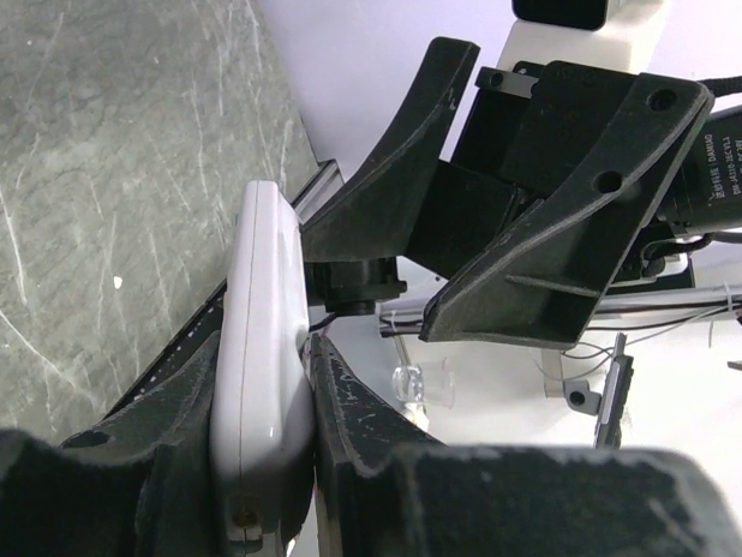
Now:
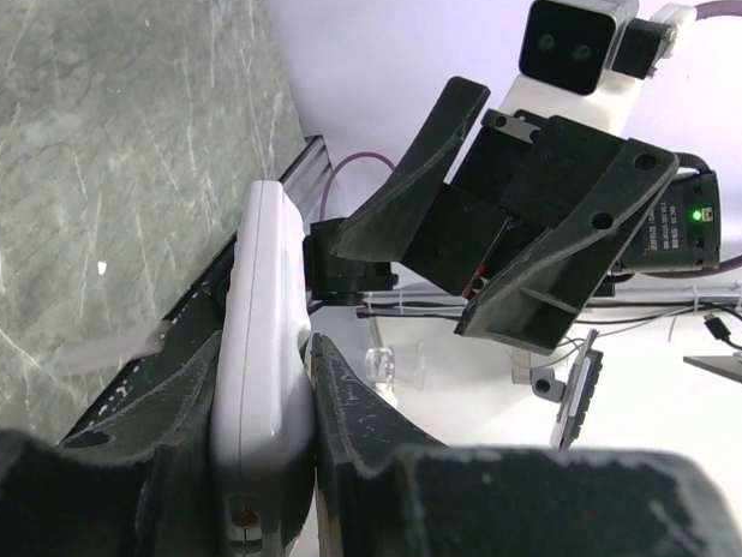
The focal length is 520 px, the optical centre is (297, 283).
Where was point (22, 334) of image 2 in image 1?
[43, 341]
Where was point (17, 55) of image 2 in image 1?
[36, 92]
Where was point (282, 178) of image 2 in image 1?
[295, 201]
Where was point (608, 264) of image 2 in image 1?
moved
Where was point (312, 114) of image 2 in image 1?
[323, 139]
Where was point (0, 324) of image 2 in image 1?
[22, 332]
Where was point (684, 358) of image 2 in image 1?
[729, 363]
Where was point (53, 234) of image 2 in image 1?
[71, 251]
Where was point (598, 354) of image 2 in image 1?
[628, 359]
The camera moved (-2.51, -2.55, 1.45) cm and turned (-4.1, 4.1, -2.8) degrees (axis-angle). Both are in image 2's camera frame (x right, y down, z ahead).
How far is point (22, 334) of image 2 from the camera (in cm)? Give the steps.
Match in image 1: (43, 341)
Lens distortion: small
With the camera's turn undone = (43, 341) rotated by (4.1, -4.1, 2.8) degrees = (-5, 291)
Disparity in y = 291 - 334 = -43 px
Pixels from centre = 291 - 283 = 8 px
Depth = (focal length * move down - pixels from centre * move ahead) / disparity = (520 * (-2.55) - 8 * 1.45) / (-43) = (-1326 - 11.6) / (-43) = -1337.6 / (-43) = 31.1 cm
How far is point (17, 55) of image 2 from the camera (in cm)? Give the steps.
Match in image 1: (36, 92)
Lens distortion: small
With the camera's turn undone = (36, 92) rotated by (4.1, -4.1, 2.8) degrees = (-10, 25)
Disparity in y = 25 - 55 = -30 px
Pixels from centre = 25 - 283 = -258 px
Depth = (focal length * move down - pixels from centre * move ahead) / disparity = (520 * (-2.55) - (-258) * 1.45) / (-30) = (-1326 - (-374.1)) / (-30) = -951.9 / (-30) = 31.7 cm
